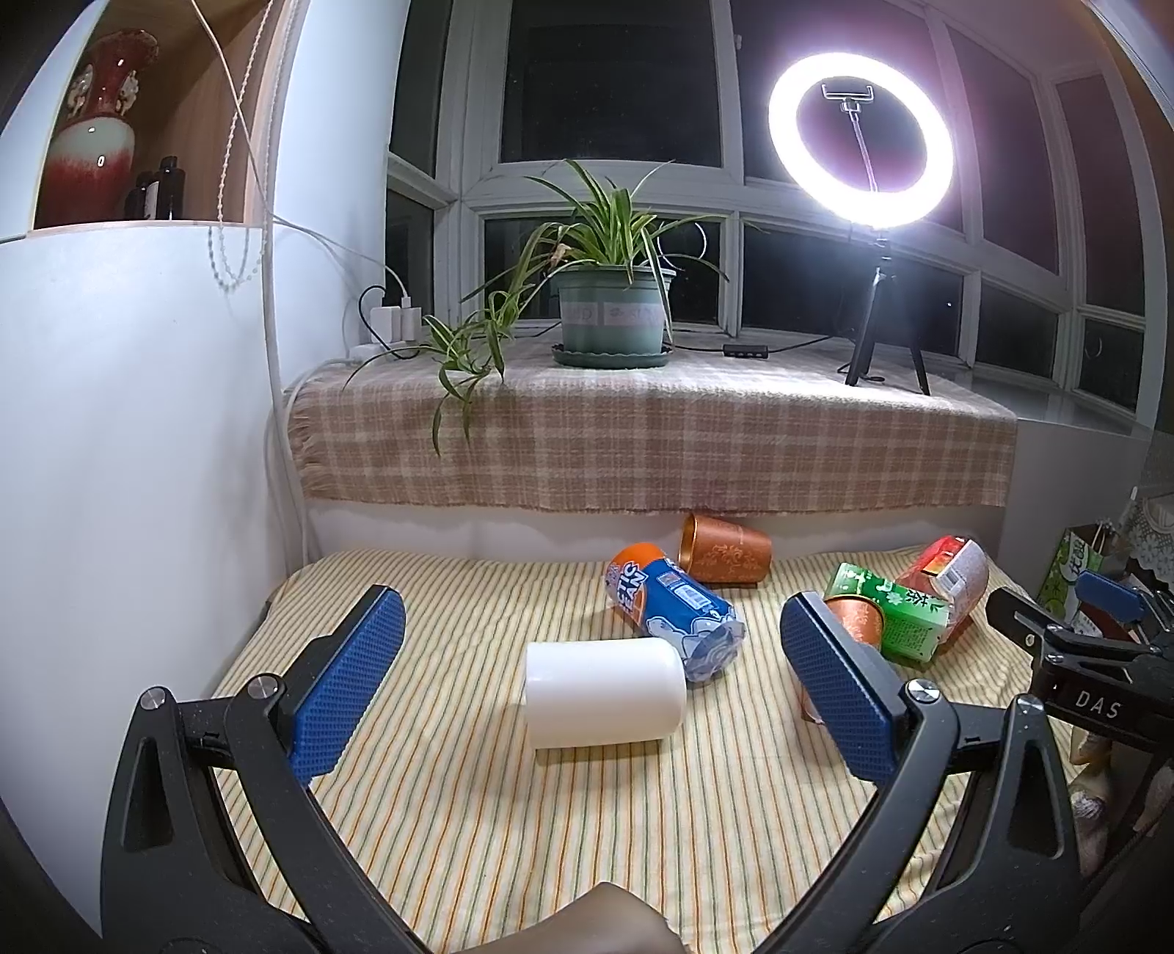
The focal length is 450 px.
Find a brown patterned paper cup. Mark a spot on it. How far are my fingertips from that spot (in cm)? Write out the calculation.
Where the fingertips would meet: pixel (587, 581), depth: about 13.1 cm
Brown patterned paper cup: pixel (719, 551), depth: about 40.5 cm
Ahead = object depth - fingertip depth = 40.5 - 13.1 = 27.4 cm
Right of the fingertips: about 12.2 cm
Down from the fingertips: about 4.7 cm
Distance = sqrt(ahead^2 + right^2 + down^2) = sqrt(27.4^2 + 12.2^2 + 4.7^2) = 30.4 cm
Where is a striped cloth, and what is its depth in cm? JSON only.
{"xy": [715, 823], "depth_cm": 19.6}
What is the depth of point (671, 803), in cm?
21.3
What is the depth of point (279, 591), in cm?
40.7
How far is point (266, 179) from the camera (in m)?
0.333
